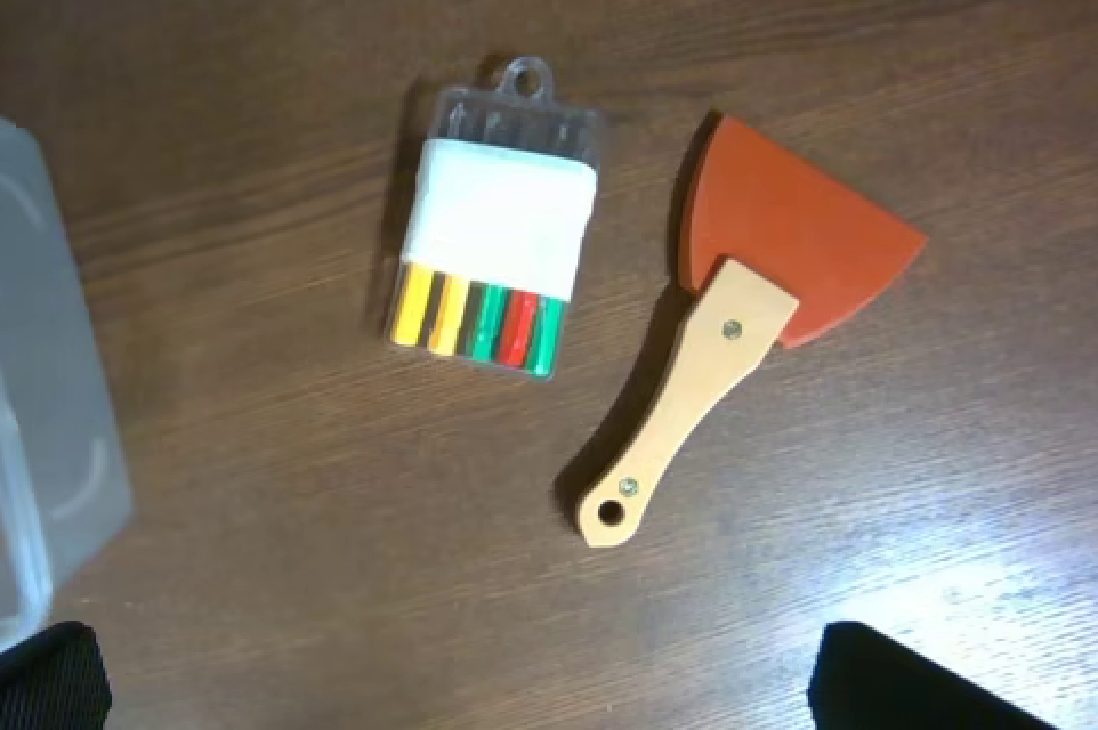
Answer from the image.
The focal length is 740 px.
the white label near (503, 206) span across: 68 mm.
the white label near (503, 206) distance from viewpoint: 298 mm.
